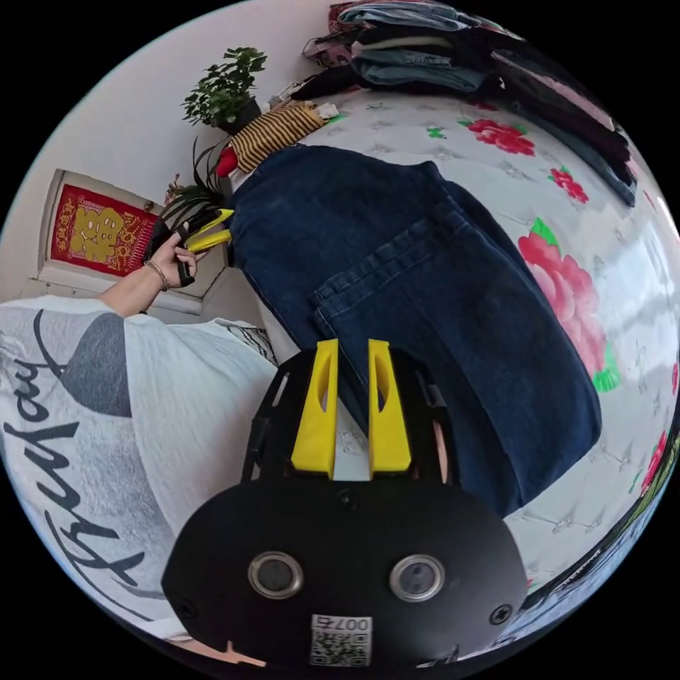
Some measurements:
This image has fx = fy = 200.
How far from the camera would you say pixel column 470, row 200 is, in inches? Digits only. 6.3
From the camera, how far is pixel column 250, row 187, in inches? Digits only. 11.4
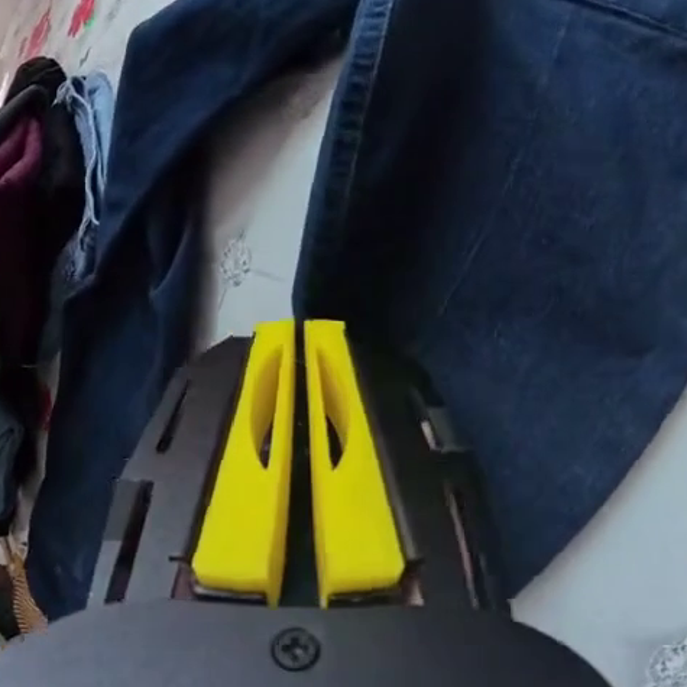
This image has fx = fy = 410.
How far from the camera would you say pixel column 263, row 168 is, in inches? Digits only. 9.0
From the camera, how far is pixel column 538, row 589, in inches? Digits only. 6.1
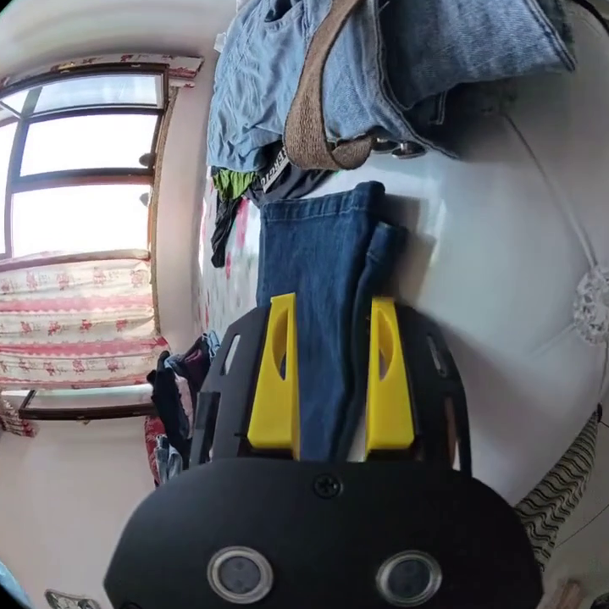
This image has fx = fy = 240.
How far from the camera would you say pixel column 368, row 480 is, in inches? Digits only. 1.7
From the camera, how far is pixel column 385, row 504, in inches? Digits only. 1.5
